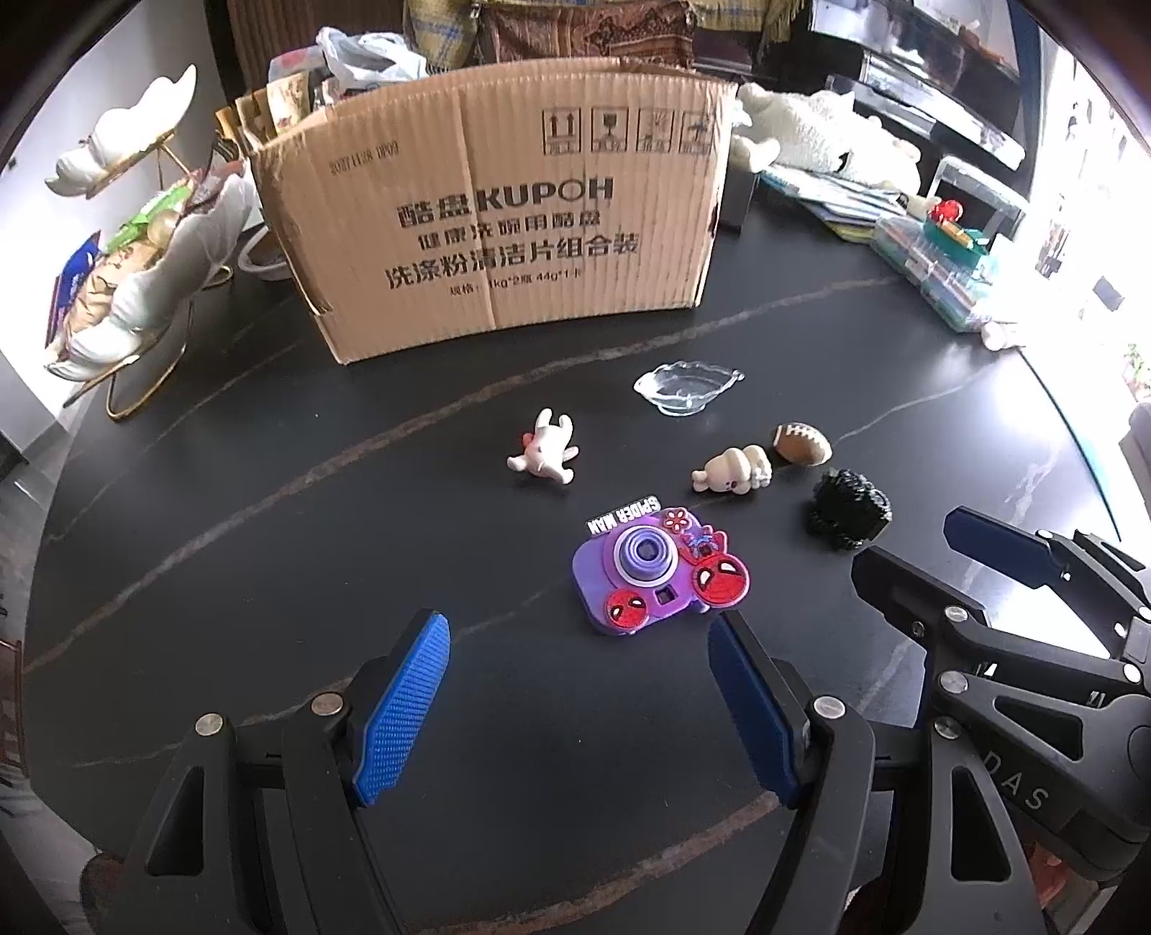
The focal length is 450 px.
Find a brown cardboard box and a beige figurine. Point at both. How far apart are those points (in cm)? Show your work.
Brown cardboard box: at (521, 193), depth ≈ 17.4 cm
Beige figurine: at (737, 472), depth ≈ 18.7 cm
Offset across the image ≈ 16.6 cm
Depth offset = 18.7 − 17.4 = 1.3 cm
Distance = √(offset across the image² + depth offset²) = √(16.6² + 1.3²) = 16.7 cm
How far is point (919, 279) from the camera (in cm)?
29.1
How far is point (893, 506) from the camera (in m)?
0.196
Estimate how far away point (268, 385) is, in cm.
24.9
